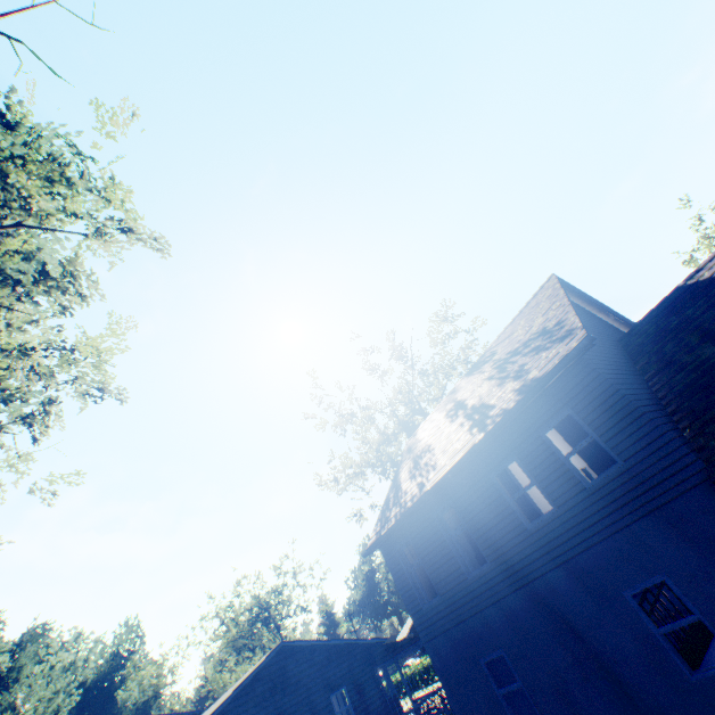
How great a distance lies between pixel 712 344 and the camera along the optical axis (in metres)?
8.66

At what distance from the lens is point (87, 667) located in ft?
239

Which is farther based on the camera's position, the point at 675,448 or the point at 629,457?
the point at 629,457

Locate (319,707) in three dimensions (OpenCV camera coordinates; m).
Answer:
(-1.97, 18.32, 19.13)

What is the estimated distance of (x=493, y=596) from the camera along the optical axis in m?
10.3

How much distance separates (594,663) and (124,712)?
101m

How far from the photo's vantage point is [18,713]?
38.3 meters

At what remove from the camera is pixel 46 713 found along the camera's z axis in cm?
3768

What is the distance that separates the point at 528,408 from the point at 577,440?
1.34 meters

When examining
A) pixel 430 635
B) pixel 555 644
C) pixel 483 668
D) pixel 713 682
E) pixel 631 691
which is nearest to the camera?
pixel 713 682

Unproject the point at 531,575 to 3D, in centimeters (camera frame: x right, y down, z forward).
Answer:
(454, 570, 949)

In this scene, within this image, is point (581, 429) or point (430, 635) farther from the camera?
point (430, 635)

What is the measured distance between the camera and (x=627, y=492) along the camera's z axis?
312 inches

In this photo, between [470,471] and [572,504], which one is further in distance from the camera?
[470,471]

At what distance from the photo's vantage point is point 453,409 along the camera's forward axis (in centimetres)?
1533

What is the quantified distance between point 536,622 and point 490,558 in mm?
1701

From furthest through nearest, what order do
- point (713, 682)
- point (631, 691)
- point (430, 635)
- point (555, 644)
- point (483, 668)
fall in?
1. point (430, 635)
2. point (483, 668)
3. point (555, 644)
4. point (631, 691)
5. point (713, 682)

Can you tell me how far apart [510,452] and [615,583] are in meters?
3.44

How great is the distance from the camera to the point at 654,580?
750 centimetres

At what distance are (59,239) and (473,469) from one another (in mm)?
26565

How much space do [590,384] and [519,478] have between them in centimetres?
542

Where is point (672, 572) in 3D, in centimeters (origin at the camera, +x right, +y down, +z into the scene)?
(633, 432, 729)

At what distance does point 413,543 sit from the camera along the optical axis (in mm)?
12727
